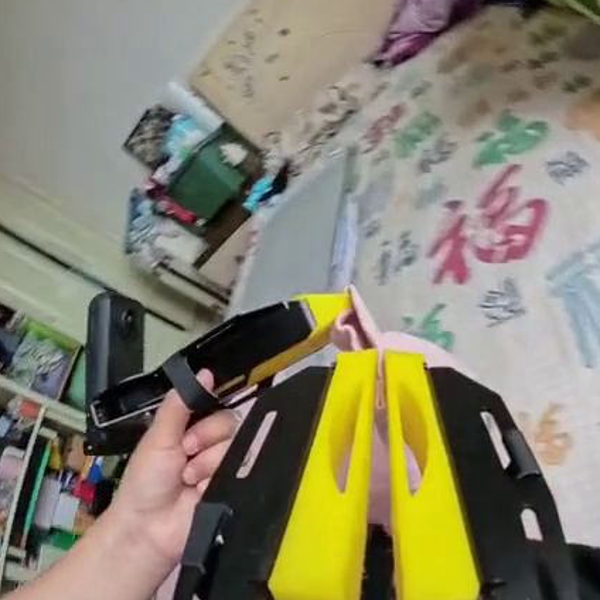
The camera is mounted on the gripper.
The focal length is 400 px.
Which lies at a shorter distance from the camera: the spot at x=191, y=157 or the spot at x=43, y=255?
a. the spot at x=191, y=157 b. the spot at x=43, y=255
a.

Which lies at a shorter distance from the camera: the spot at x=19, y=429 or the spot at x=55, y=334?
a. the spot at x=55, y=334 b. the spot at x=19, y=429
b.

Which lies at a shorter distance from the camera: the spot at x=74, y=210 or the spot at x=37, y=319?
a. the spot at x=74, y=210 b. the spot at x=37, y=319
b.

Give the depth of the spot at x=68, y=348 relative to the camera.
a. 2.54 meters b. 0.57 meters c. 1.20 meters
a.

